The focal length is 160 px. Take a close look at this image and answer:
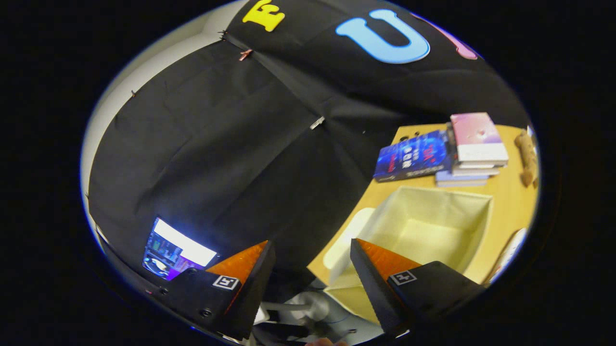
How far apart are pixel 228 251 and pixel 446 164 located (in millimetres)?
1008

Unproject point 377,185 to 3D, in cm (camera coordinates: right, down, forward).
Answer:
(24.9, 2.6, 56.4)

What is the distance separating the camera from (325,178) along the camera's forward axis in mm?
926

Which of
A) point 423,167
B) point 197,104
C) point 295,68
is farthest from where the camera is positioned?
point 295,68

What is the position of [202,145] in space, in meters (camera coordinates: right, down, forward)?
(-0.502, -0.176, 0.586)

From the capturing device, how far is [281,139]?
775mm

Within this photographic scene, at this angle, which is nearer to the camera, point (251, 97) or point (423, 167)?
point (423, 167)

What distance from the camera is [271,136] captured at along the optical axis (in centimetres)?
74.7

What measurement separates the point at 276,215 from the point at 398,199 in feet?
2.14

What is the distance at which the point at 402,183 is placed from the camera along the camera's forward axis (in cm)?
47.6

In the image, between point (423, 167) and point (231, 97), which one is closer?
point (423, 167)

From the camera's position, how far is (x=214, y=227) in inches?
25.12

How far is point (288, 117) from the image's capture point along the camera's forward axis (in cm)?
77.8

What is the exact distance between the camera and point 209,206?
62.6cm

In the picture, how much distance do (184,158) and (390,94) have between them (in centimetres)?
100.8

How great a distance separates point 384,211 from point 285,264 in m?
0.83

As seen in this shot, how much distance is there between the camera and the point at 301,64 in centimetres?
60.5

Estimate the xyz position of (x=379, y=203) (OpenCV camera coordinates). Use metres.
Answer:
(0.233, 0.094, 0.501)

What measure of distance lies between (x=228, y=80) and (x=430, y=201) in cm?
99.5

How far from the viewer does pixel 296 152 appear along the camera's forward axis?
2.701 ft

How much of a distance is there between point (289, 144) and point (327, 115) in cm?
31.0

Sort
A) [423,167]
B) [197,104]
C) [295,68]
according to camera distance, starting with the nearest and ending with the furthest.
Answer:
[423,167] → [197,104] → [295,68]

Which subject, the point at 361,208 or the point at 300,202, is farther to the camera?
the point at 300,202
